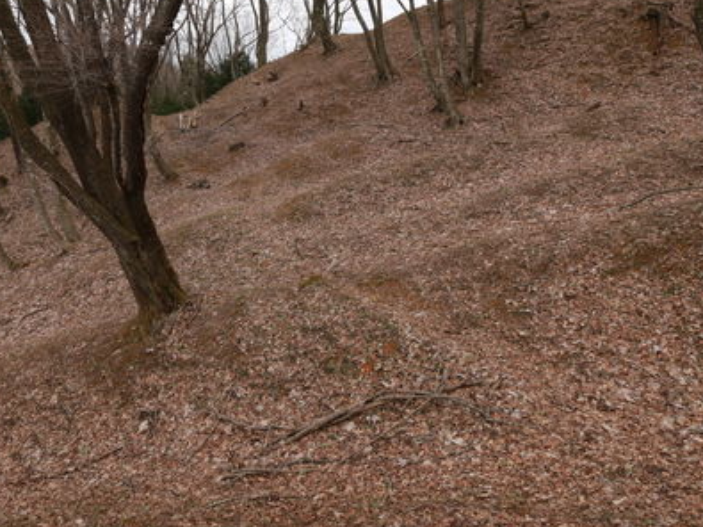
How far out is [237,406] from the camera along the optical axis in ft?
15.4

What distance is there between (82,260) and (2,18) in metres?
6.16

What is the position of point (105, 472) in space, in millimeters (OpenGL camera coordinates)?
(-2201, -1841, -4205)

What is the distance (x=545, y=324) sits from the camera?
16.3 feet

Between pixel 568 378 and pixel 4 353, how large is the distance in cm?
717

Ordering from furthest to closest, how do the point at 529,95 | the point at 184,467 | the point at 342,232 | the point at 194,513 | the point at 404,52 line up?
the point at 404,52, the point at 529,95, the point at 342,232, the point at 184,467, the point at 194,513

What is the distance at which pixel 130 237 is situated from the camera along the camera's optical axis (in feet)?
17.2

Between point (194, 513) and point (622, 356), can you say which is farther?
point (622, 356)

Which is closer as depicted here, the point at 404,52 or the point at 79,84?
the point at 79,84

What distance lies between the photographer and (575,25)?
41.9ft

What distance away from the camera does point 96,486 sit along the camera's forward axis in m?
4.01

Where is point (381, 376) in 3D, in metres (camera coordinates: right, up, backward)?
(0.27, -1.07, -4.68)

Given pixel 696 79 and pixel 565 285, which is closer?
pixel 565 285

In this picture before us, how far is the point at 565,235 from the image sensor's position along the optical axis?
5.90 meters

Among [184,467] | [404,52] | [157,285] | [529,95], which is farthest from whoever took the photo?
[404,52]

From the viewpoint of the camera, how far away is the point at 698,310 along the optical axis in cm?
455

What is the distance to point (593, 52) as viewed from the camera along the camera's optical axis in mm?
11591

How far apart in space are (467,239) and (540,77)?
24.1ft

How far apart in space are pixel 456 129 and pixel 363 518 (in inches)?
373

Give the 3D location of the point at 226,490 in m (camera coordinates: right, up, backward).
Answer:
(-0.96, -1.70, -3.67)

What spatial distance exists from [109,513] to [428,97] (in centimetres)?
1208

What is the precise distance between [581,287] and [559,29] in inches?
427

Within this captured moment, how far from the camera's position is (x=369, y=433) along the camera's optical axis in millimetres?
4065
